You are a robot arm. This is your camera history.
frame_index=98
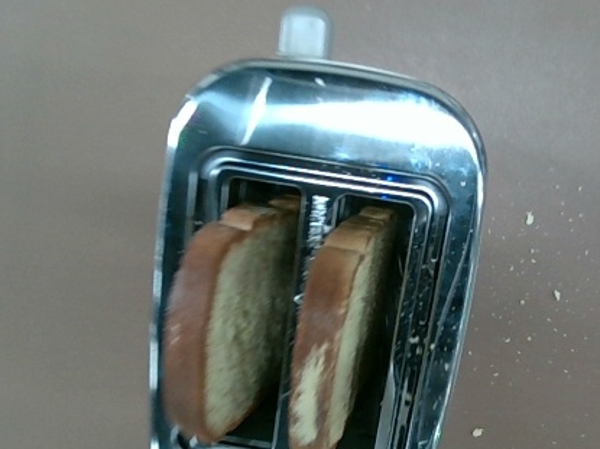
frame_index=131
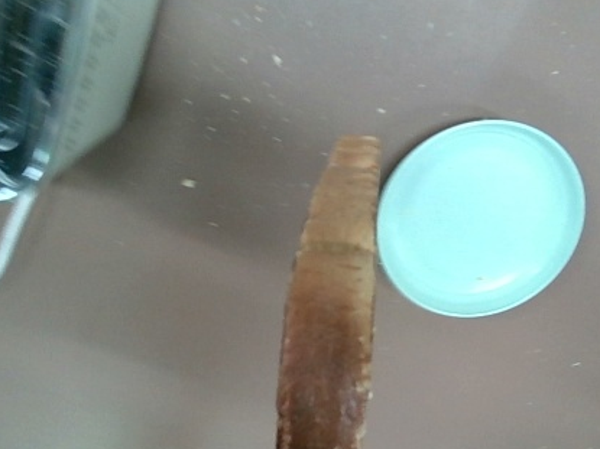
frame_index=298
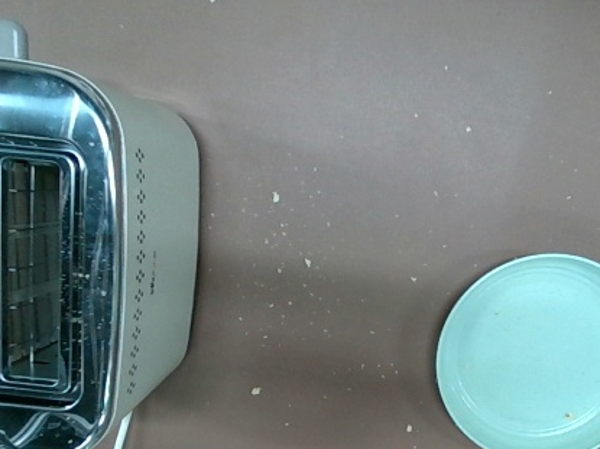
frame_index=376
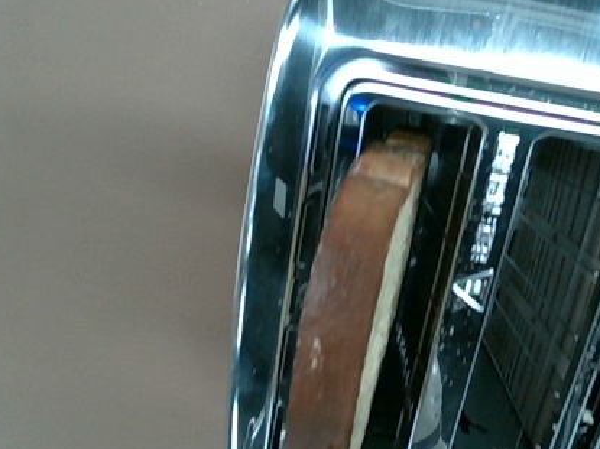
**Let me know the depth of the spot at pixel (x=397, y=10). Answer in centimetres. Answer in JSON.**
{"result_cm": 16.2}

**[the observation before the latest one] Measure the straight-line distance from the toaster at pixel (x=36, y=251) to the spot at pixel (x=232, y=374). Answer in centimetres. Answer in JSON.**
{"result_cm": 22.7}

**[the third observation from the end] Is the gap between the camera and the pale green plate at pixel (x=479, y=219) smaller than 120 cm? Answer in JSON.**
{"result": true}

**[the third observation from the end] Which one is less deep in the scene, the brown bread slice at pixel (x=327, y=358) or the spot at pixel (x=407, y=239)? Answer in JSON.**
{"result": "brown bread slice at pixel (x=327, y=358)"}

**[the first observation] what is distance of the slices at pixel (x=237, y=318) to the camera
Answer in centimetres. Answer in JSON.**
{"result_cm": 25.4}

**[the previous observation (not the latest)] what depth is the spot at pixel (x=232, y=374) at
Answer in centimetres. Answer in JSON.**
{"result_cm": 53.5}

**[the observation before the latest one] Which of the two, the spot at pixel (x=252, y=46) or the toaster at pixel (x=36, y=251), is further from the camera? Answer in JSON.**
{"result": "spot at pixel (x=252, y=46)"}

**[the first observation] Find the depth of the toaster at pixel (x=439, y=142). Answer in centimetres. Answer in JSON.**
{"result_cm": 24.8}

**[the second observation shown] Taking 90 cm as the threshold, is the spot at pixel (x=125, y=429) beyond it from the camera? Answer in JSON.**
{"result": false}

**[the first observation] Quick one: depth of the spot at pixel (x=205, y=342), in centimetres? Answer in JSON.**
{"result_cm": 22.7}

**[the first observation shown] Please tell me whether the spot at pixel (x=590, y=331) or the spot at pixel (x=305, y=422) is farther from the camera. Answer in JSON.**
{"result": "spot at pixel (x=590, y=331)"}

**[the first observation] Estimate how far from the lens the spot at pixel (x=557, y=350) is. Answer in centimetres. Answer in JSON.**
{"result_cm": 43.1}

